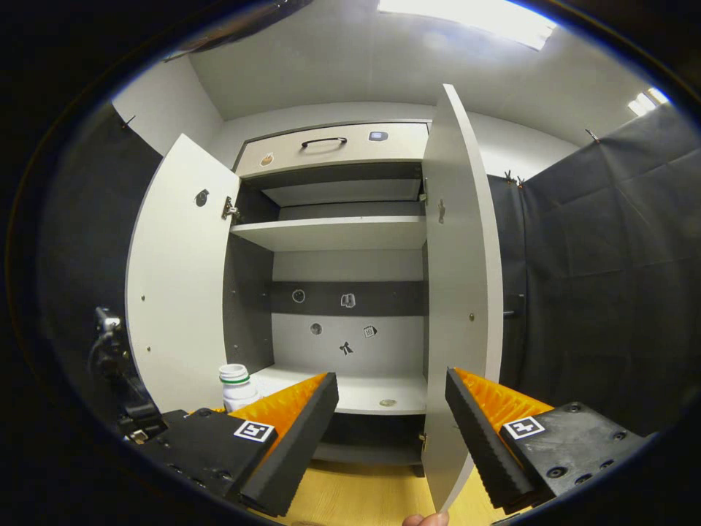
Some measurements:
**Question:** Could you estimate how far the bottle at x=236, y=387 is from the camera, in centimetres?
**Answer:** 25.5 cm

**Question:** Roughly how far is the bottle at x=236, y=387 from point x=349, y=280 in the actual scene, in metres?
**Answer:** 0.534 m

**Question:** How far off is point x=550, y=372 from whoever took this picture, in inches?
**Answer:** 26.0 in

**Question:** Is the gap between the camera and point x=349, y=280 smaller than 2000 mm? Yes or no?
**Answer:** Yes

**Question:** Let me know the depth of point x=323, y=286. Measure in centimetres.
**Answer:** 76.0 cm

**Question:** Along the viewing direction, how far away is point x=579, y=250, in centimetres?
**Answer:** 62.4 cm

